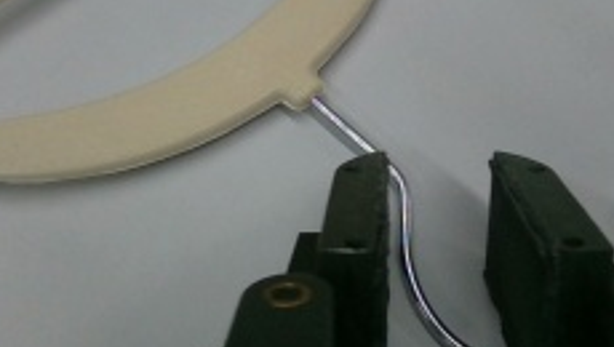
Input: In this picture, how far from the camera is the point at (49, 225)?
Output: 12.1 cm
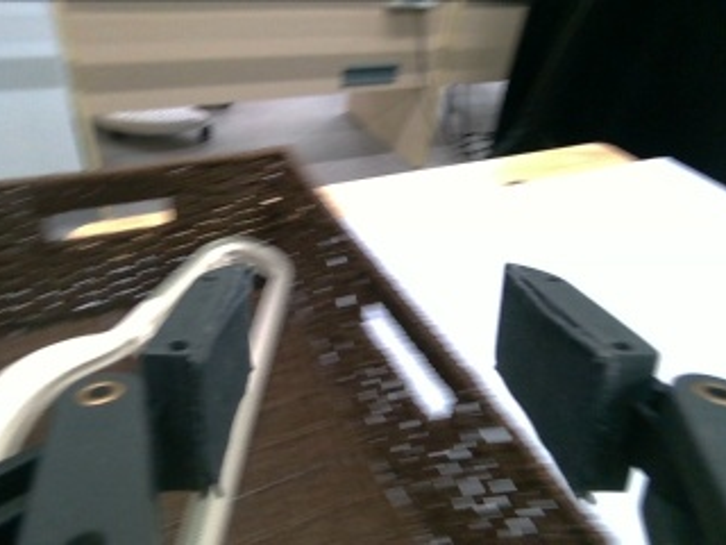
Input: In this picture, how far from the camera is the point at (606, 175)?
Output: 68.4 cm
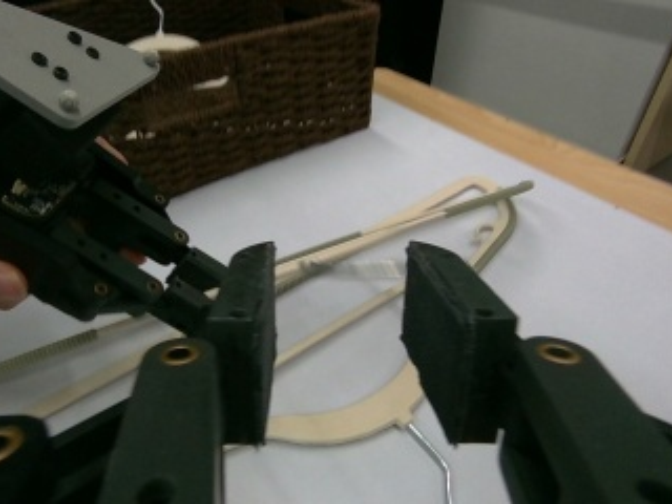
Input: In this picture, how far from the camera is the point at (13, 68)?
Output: 13.0 cm
